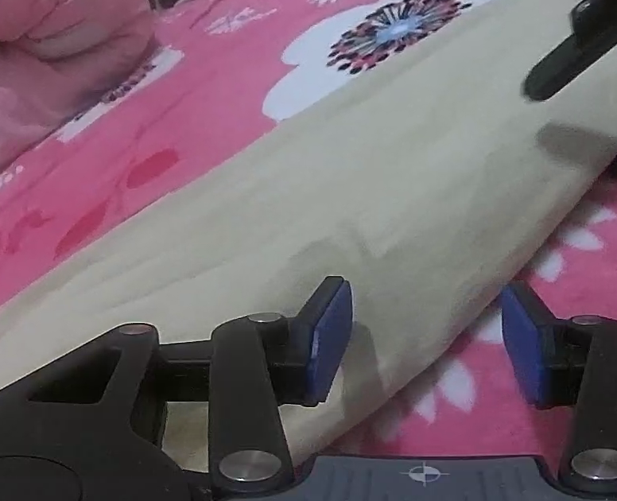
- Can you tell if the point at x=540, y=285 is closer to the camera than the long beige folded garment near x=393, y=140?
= yes
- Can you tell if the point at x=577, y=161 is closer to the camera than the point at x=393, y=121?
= yes
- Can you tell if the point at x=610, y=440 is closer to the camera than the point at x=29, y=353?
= yes
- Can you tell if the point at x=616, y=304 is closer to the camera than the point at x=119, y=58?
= yes
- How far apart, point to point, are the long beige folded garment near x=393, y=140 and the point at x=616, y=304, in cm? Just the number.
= 15.8
